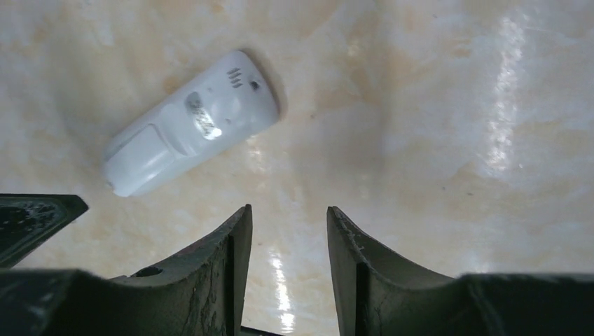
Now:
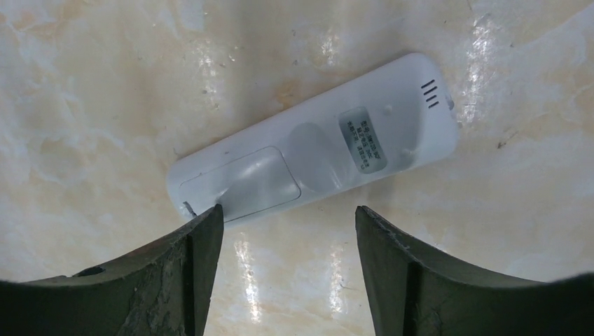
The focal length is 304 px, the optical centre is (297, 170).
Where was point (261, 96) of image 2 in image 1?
[155, 89]
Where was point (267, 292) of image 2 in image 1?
hidden
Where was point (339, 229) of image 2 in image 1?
[226, 189]
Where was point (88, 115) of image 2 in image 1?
[56, 110]
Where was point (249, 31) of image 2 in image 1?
[140, 43]
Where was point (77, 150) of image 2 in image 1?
[53, 136]
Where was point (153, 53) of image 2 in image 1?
[87, 63]
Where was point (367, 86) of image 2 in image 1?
[200, 75]
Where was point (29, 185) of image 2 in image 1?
[27, 166]
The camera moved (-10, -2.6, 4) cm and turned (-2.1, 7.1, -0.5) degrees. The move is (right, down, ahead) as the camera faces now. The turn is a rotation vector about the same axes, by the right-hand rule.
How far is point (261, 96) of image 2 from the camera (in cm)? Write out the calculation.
Match in image 1: (155, 89)
Lens distortion: small
Corrected for the turn = (155, 89) rotated by (2.1, -7.1, 0.5) degrees = (105, 69)
Parallax in x = 105 - 261 = -156 px
Pixels from centre = 105 - 297 = -192 px
Depth = (focal length * move right - pixels from centre * move ahead) / parallax = (304 * (-10) - (-192) * 4) / (-156) = (-3040 - (-768)) / (-156) = -2272 / (-156) = 14.6 cm
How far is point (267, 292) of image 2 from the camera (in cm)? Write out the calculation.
Match in image 1: hidden, so can't triangulate
Depth ~ 19.9 cm
